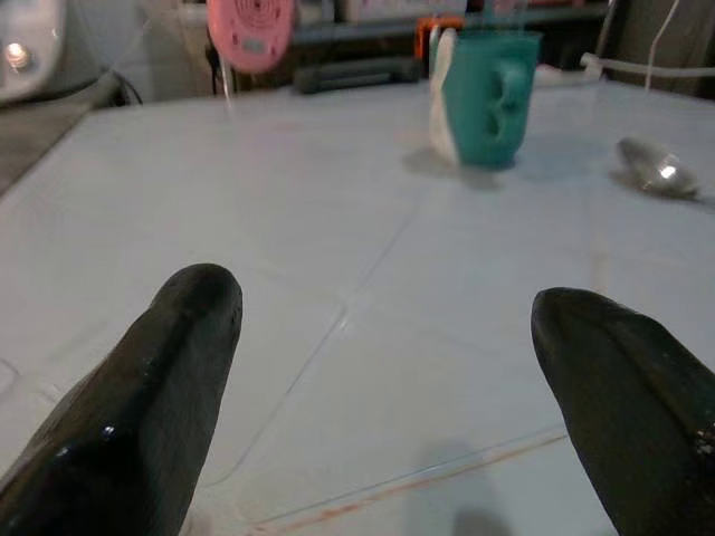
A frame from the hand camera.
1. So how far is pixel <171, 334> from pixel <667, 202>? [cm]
33.0 cm.
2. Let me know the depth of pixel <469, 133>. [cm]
33.8 cm.
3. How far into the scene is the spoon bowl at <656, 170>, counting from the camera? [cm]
30.7 cm.
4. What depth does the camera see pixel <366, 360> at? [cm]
18.7 cm.
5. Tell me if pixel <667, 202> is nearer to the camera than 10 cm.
No.
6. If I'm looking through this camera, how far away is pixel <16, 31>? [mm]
703 mm.
